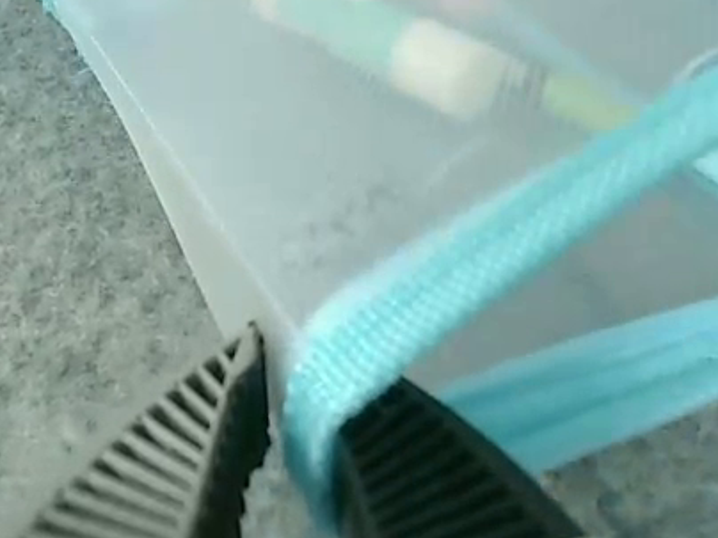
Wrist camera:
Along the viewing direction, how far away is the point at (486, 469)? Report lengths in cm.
approximately 9 centimeters
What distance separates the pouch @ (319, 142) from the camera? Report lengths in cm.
approximately 18 centimeters
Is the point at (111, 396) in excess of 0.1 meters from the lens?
yes
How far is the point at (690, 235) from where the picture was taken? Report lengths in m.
approximately 0.18 meters
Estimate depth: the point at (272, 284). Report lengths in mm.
approximately 148 millimeters
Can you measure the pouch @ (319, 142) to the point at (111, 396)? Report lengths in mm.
approximately 79 millimeters
